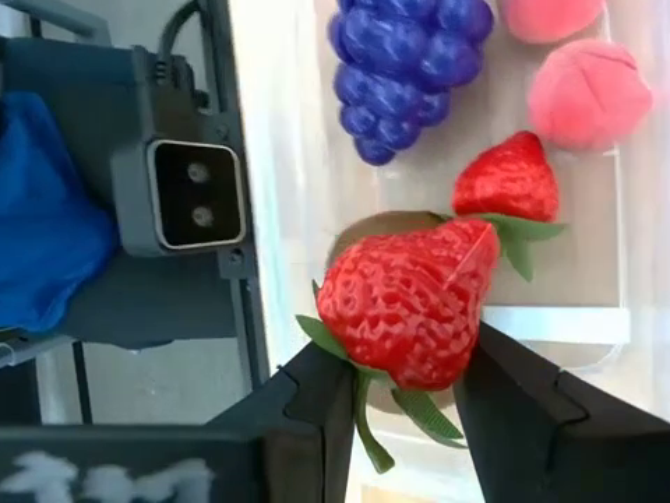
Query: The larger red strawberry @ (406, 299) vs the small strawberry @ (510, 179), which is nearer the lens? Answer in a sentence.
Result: Weighing the larger red strawberry @ (406, 299) against the small strawberry @ (510, 179) for camera distance, the nearer is the larger red strawberry.
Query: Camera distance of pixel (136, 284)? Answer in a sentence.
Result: In this image, the depth of pixel (136, 284) is roughly 631 millimetres.
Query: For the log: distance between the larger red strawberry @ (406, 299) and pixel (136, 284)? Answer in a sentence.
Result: The distance separating the larger red strawberry @ (406, 299) and pixel (136, 284) is roughly 621 millimetres.
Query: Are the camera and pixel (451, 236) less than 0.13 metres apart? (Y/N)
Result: Y
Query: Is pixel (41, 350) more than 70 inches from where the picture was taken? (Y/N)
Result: N
